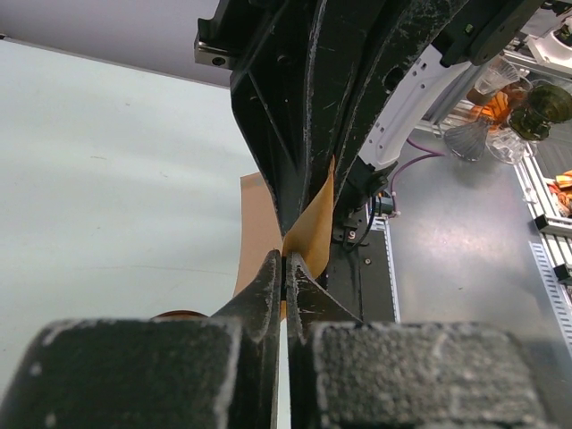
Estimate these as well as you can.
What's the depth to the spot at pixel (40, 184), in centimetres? 55.3
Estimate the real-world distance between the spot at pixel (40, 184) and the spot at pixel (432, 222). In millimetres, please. 707
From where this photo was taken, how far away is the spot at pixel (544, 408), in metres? 0.030
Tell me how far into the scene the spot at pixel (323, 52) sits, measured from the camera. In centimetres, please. 11.8
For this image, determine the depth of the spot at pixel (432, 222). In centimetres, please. 70.7
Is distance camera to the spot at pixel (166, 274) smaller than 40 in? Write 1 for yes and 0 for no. 1
